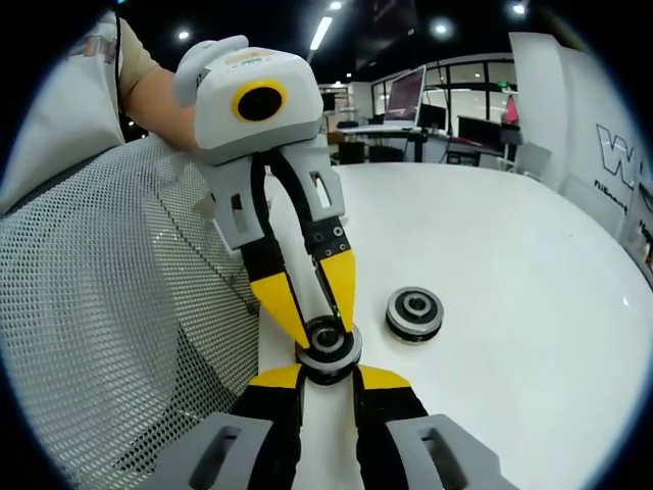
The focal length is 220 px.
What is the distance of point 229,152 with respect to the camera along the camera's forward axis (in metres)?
0.108

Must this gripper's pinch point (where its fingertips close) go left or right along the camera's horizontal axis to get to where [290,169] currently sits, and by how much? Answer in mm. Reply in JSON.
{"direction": "left", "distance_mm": 29}

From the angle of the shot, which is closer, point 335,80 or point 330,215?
point 330,215

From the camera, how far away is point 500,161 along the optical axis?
4.733 feet

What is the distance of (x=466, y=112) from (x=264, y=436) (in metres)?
3.916

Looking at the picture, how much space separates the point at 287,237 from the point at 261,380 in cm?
20.2

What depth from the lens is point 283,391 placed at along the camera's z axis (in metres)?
0.078

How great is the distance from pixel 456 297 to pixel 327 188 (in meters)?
0.146

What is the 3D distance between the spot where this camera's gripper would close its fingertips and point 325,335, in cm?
1.5

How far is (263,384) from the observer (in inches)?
3.24

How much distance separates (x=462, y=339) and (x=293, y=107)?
192 mm

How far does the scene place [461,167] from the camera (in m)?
0.598

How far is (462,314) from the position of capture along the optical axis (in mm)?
152

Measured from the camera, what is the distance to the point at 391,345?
14.0cm

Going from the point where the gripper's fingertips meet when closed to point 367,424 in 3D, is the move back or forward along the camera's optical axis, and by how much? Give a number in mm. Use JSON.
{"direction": "back", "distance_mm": 68}

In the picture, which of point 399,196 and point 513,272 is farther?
point 399,196

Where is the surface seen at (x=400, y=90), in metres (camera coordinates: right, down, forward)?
(0.277, -0.651, 0.621)

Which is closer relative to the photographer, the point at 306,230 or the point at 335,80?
the point at 306,230

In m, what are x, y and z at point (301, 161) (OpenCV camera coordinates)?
(-0.018, -0.061, 0.128)

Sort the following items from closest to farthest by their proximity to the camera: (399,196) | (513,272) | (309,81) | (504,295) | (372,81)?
(309,81), (504,295), (513,272), (399,196), (372,81)

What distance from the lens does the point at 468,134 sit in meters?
2.053

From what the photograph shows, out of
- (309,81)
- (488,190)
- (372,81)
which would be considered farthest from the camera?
(372,81)

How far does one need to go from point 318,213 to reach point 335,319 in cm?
6.7

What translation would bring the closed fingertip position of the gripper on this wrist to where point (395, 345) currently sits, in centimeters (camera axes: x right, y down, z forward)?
(4.3, 0.1, 1.4)

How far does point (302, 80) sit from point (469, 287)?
0.214m

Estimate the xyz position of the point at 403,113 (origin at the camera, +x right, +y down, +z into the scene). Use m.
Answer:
(0.264, -0.513, 0.614)

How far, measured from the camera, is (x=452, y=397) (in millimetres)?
100
